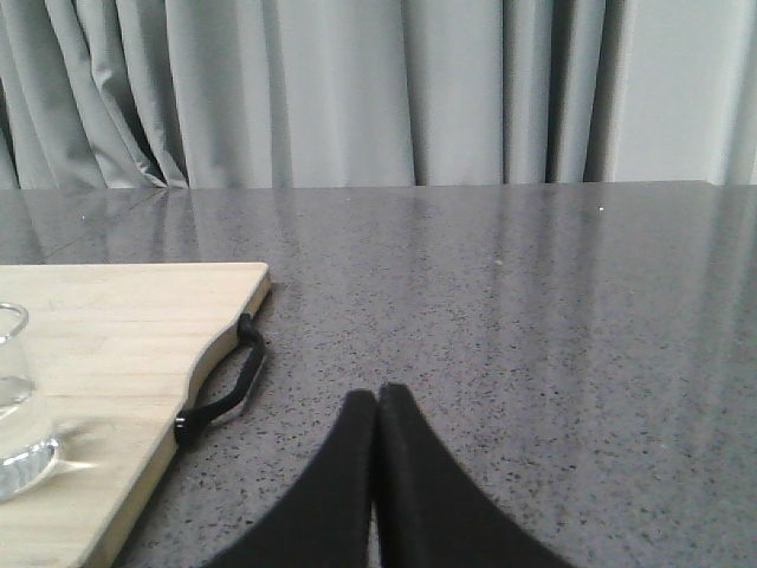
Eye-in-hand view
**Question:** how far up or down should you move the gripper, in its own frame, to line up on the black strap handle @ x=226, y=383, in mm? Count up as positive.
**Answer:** -96

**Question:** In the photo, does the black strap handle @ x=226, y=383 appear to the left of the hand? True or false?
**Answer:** True

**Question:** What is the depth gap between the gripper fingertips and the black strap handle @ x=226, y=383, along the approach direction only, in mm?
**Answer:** 176

